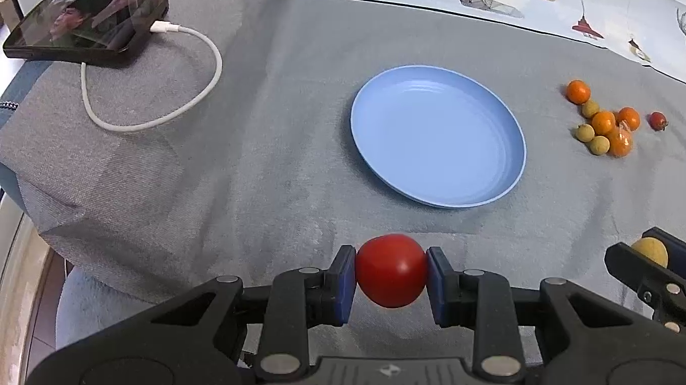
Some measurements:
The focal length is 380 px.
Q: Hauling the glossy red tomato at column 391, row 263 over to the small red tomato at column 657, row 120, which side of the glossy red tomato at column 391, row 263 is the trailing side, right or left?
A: Left.
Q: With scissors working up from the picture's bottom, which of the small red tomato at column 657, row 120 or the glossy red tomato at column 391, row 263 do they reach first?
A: The glossy red tomato.
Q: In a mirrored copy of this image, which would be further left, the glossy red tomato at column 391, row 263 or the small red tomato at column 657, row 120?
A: The small red tomato.
